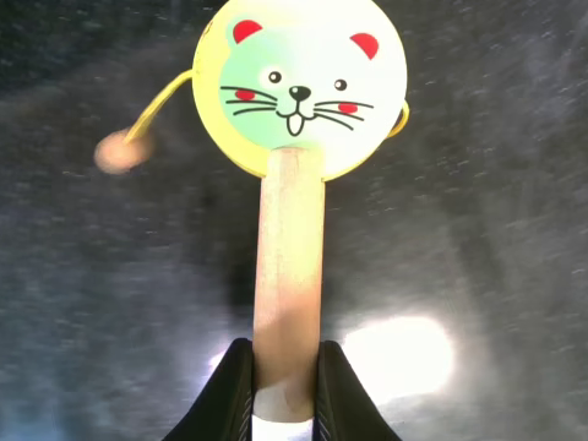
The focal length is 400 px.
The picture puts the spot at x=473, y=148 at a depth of 201 mm.
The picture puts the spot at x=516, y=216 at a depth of 199 mm.
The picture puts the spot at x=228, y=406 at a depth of 70 mm.
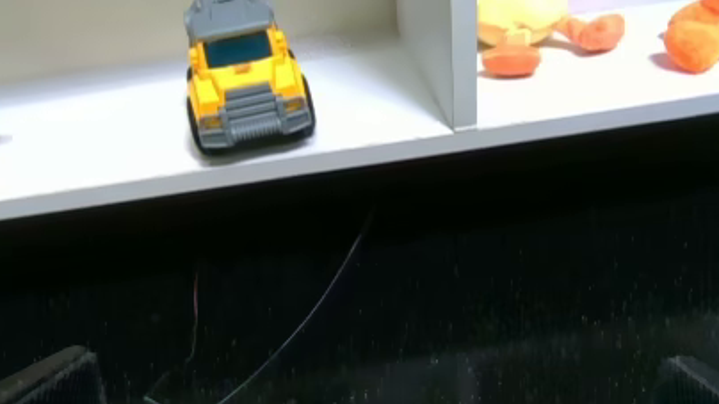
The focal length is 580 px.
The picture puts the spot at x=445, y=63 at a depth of 304 mm.
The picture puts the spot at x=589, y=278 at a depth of 347 mm.
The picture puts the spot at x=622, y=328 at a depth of 312 mm.
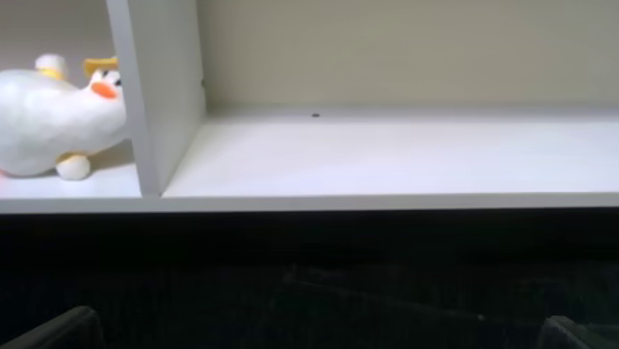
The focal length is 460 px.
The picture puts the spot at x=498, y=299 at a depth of 346 mm.
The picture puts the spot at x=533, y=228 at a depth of 428 mm.
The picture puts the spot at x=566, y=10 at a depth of 436 mm.
